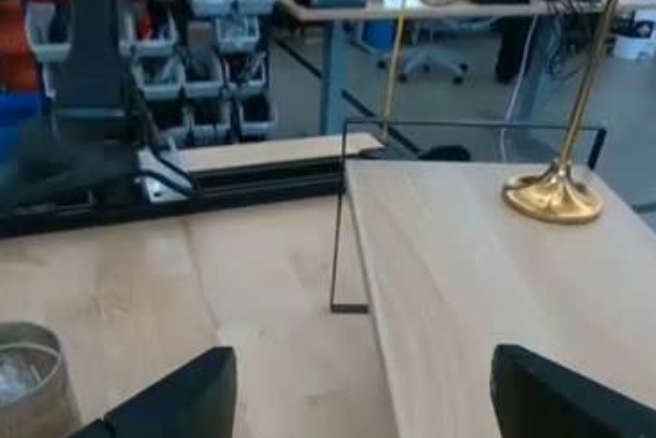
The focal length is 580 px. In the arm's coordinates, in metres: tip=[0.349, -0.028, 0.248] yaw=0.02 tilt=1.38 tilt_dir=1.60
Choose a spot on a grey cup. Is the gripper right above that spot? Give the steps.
Grey cup: pixel (2, 394)
Going straight down, the gripper lands: below the picture
Error right in the picture: about -0.184 m
Error up in the picture: about 0.159 m
Picture right, in the arm's axes = (cos(yaw), sin(yaw)) = (cos(0.02), sin(0.02)) = (1.000, 0.020)
Picture up, in the arm's axes = (-sin(yaw), cos(yaw)) = (-0.020, 1.000)
Move = error right * picture right + error up * picture up = -0.184 * (1.000, 0.020) + 0.159 * (-0.020, 1.000) = (-0.187, 0.155) m
Goal = tip + move = (0.349, -0.028) + (-0.187, 0.155) = (0.162, 0.127) m
Length of the move = sqrt((-0.187)^2 + 0.155^2) = 0.243 m
Lined up (within 0.02 m)? 0.243 >= 0.02, so no
